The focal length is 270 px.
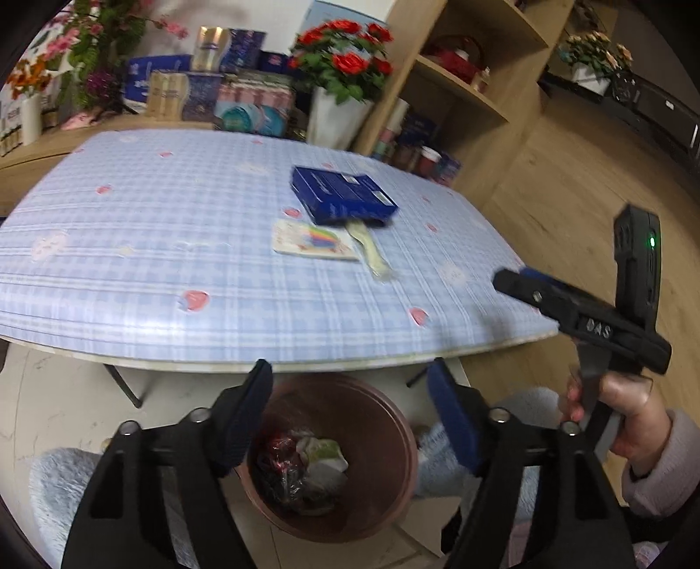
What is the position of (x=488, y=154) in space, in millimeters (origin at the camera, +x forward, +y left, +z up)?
(771, -499, 484)

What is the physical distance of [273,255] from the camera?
1.004ft

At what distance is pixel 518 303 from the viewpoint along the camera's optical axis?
468 millimetres

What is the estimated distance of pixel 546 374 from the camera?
0.65 m

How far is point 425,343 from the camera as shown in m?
0.32

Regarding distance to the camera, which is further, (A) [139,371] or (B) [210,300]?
(A) [139,371]

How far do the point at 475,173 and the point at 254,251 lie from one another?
0.87 meters

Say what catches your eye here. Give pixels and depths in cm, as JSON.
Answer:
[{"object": "box", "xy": [343, 193], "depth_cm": 39.5}, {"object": "bin", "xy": [332, 460], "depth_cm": 47.2}]

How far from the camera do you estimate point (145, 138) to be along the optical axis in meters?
0.41

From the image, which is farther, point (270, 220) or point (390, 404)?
point (390, 404)

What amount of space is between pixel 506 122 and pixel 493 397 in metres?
0.97

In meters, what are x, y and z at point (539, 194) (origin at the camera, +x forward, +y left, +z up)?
(0.702, -0.648, 0.328)

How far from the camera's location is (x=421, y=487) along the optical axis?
44.0 centimetres

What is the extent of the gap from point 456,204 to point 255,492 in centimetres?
83.3

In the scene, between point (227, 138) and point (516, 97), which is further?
point (516, 97)

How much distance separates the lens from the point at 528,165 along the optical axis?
728 mm

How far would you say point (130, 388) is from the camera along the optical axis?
0.50m

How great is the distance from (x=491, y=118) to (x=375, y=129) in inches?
18.64
